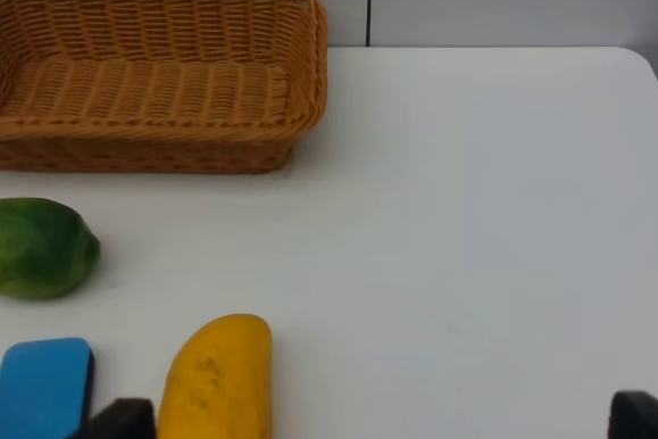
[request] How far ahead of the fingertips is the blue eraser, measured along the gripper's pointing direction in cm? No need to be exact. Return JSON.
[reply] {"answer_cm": 25}
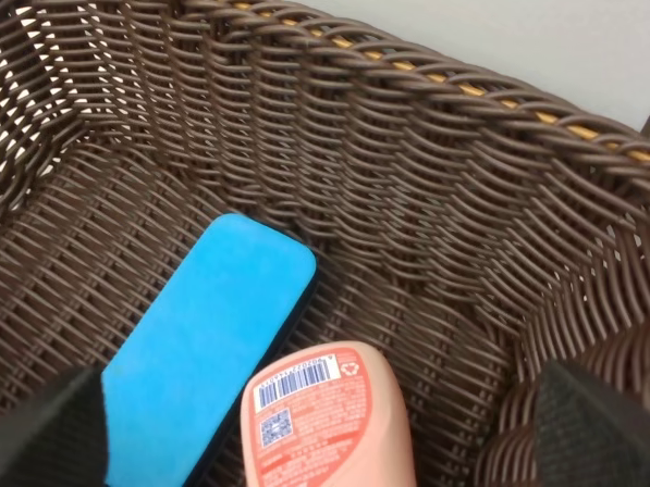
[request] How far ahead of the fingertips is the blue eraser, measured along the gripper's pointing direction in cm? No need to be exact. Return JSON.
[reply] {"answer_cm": 12}
